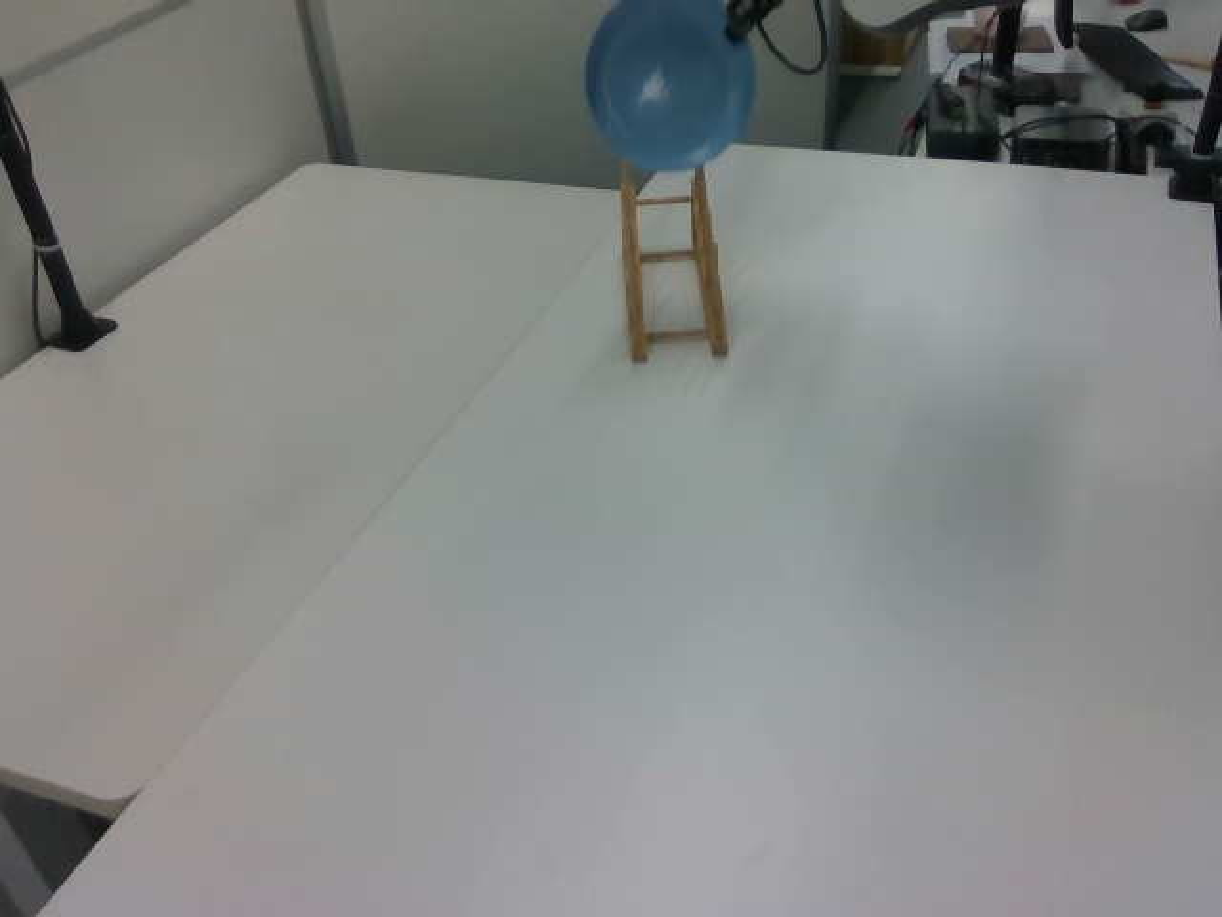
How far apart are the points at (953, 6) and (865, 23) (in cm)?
8.0
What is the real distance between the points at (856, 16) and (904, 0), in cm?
4.8
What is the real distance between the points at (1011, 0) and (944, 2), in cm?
5.6
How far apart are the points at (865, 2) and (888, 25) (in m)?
0.029
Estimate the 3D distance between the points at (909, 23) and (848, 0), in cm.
5.7
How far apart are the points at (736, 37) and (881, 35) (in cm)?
28.2
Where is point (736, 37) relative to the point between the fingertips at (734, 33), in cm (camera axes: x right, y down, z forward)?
0.0, 1.1, -2.0
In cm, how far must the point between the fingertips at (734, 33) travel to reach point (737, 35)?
2.3
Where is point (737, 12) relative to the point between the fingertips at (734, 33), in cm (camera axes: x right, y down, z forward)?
-0.7, 1.7, -10.7
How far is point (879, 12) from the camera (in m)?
1.014
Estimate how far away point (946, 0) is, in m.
0.983
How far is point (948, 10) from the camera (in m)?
0.991
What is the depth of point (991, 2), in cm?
96.6
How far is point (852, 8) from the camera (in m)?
1.028
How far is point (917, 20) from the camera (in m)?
1.012
